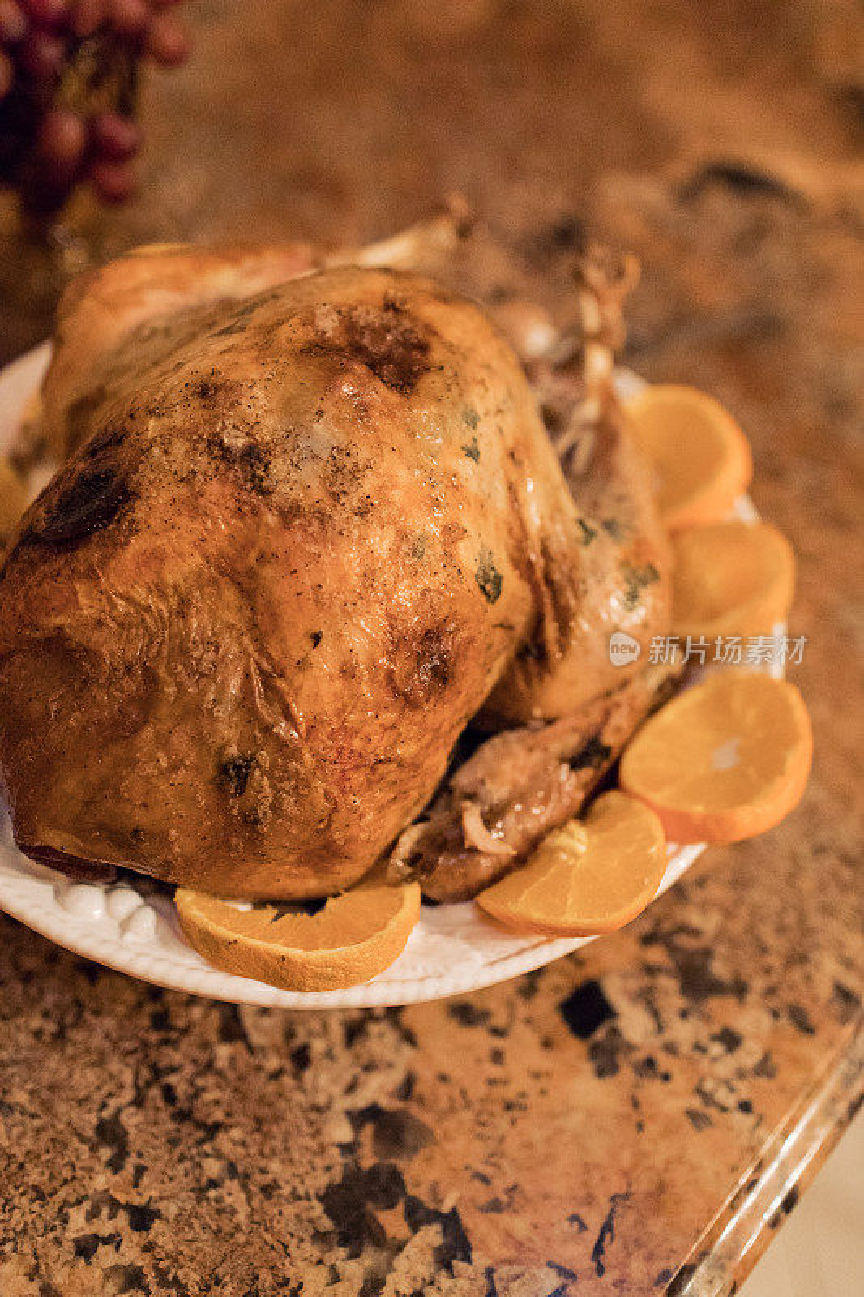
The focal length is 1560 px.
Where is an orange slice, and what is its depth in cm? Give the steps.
Location: (305, 937)
Opposite edges: (188, 941), (409, 934)
Size in pixels = √((409 - 188)² + (941 - 934)²) = 221 px
Real size ≈ 7.2 cm
Depth = focal length · real size / size in pixels = 1560 · 7.2 / 221 = 50.8 cm
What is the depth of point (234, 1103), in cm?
54.6
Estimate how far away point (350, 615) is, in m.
0.496
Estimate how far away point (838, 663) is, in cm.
72.0
